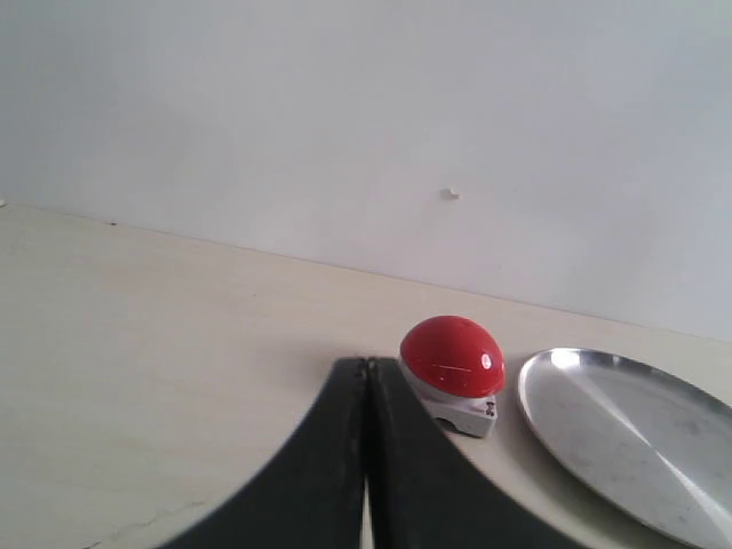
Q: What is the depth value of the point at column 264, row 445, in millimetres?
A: 399
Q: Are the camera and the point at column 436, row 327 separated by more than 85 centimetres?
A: No.
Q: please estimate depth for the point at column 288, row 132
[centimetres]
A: 59.4
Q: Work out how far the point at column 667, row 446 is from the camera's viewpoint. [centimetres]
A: 50.0
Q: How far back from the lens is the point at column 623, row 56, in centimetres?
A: 55.3
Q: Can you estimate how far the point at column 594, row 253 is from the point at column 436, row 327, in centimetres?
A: 29.8
